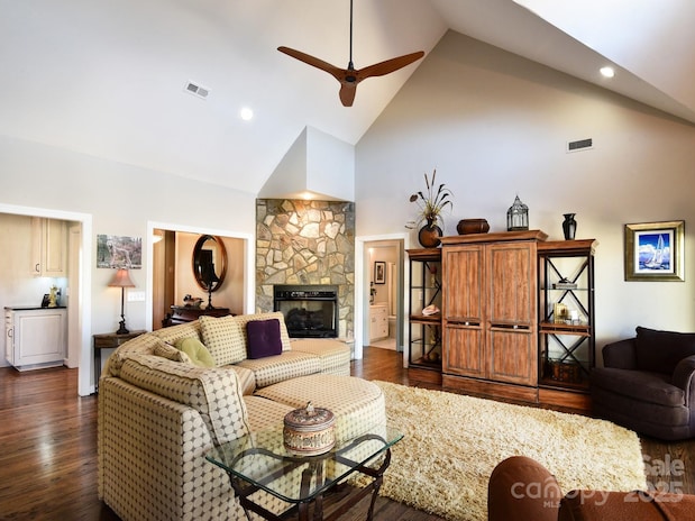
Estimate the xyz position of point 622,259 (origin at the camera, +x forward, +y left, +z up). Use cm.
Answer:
(429, -315, 1)

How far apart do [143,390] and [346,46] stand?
4.68 metres

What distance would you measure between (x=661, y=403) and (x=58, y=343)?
7.69 meters

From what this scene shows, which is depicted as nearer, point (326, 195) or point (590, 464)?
point (590, 464)

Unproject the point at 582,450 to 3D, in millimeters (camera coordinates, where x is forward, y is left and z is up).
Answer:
(2945, -1844, -1495)

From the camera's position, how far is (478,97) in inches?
212

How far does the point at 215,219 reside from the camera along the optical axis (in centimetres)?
581

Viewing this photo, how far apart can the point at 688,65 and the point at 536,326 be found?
2.72 metres

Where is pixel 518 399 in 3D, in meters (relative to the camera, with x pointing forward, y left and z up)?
(4.31, -1.96, -1.59)

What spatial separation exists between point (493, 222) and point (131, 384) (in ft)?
15.2

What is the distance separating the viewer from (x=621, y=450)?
9.65 feet

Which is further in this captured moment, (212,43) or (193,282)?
(193,282)

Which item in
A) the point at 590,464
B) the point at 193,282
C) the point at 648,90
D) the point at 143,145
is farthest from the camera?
the point at 193,282

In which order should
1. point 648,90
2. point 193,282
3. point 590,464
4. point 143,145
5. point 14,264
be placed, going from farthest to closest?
point 193,282
point 14,264
point 143,145
point 648,90
point 590,464

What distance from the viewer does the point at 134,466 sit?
78.7 inches

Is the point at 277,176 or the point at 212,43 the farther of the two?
the point at 277,176

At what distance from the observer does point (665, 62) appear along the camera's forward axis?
3198 millimetres

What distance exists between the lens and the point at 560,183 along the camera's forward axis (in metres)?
4.72

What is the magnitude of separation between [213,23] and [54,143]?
218cm

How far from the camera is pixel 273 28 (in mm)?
4339

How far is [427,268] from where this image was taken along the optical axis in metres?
5.89

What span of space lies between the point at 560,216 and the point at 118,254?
5.55m

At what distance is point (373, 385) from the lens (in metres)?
3.06
